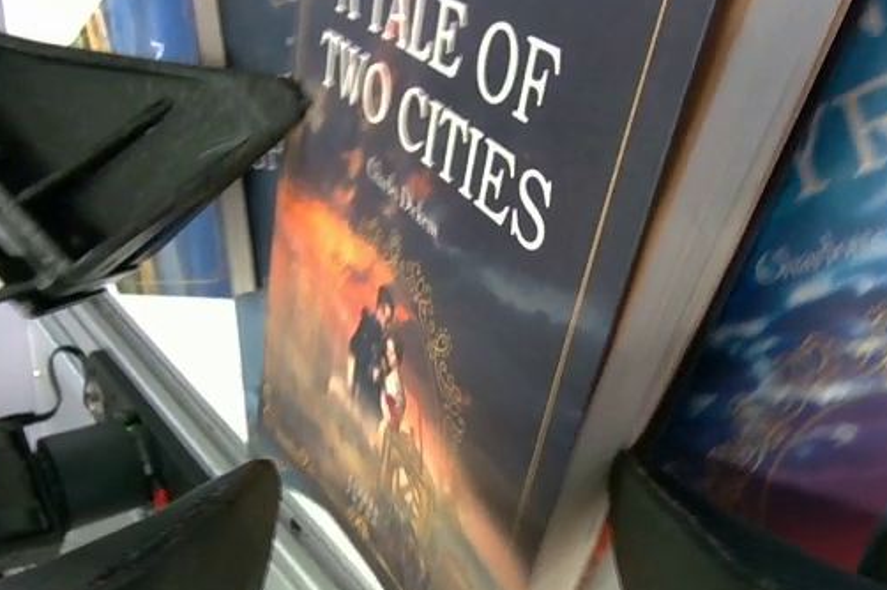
Vertical direction in the photo, the book at (149, 18) to the cover at (852, 410): down.
toward the book at (149, 18), the camera-relative depth direction for the cover at (852, 410): farther
Horizontal direction the book at (149, 18) must be moved in the image to align with the gripper: right.
from the camera's view, the cover at (852, 410) is, relative to the book at (149, 18), on the right.
